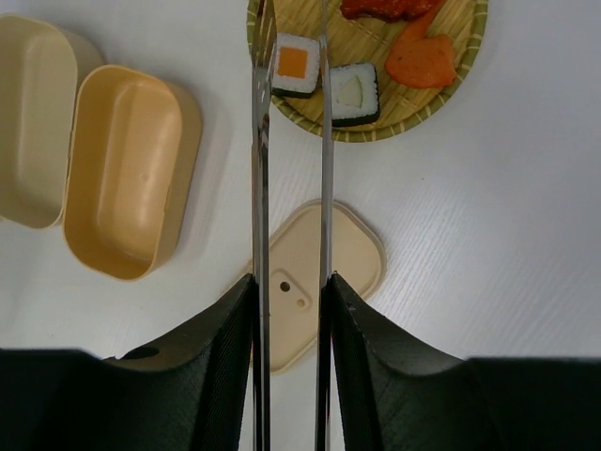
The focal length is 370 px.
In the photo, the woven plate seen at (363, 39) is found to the right of the gripper.
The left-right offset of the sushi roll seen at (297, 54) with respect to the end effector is 2 millimeters to the right.
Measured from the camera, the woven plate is 289 millimeters away.
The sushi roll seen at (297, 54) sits 275 millimeters from the camera.
